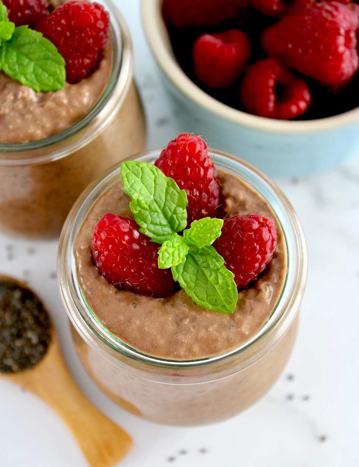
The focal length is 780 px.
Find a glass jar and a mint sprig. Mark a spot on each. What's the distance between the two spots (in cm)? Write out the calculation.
Glass jar: pixel (190, 376), depth ≈ 21.6 cm
Mint sprig: pixel (175, 247), depth ≈ 21.1 cm
Offset in the image plane ≈ 3.6 cm
Depth offset = 21.6 − 21.1 = 0.5 cm
Total distance = √(offset in the image plane² + depth offset²) = √(3.6² + 0.5²) = 3.6 cm
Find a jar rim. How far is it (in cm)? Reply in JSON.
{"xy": [113, 341], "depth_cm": 21.6}
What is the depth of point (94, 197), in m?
0.24
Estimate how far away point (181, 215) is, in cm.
21.5
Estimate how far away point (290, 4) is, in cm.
27.6
